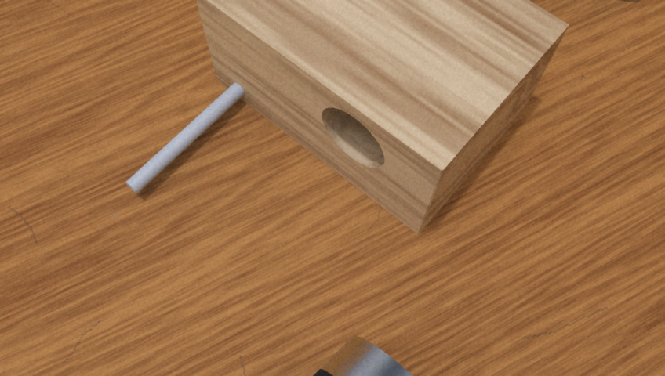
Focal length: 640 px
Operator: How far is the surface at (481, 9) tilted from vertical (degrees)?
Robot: 90
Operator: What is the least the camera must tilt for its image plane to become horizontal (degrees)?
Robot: 25
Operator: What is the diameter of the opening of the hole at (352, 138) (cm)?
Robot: 3.0
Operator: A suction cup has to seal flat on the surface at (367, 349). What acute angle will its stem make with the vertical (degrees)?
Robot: 46
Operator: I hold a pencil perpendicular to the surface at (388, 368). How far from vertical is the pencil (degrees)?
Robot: 26
